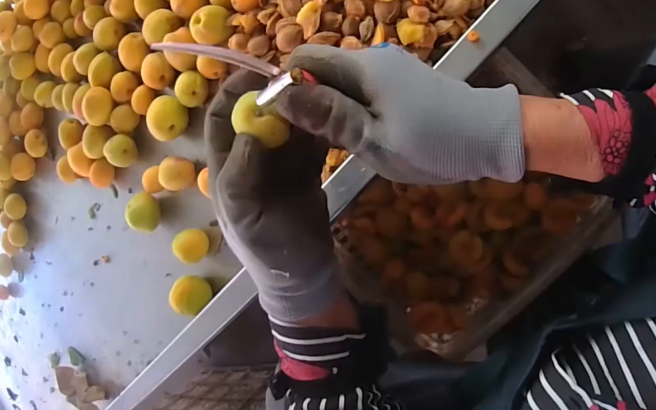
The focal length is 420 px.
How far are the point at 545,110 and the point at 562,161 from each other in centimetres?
3.1

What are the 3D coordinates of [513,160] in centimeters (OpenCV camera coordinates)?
(10.1, -2.2, 20.9)

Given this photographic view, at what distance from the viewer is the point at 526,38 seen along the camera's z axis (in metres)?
0.669

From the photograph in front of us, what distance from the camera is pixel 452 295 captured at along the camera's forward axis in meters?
0.570

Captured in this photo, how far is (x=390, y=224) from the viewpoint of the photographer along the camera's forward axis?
1.880 feet

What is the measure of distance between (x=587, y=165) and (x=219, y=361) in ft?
3.396

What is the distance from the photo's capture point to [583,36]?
2.039 ft

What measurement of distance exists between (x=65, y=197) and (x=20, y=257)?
10.30 inches

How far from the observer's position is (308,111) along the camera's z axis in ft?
0.676

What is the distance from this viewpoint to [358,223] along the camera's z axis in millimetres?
599

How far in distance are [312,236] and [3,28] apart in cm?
63.8

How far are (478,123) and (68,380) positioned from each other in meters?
0.812

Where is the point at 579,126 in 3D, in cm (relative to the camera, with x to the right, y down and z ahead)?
(14.0, -4.0, 19.8)

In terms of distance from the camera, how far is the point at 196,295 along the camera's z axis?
0.432 meters

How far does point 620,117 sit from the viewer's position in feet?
0.622

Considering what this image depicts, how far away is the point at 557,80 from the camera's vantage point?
0.677 metres

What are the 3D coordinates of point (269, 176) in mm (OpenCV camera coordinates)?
(-35, -16, 245)
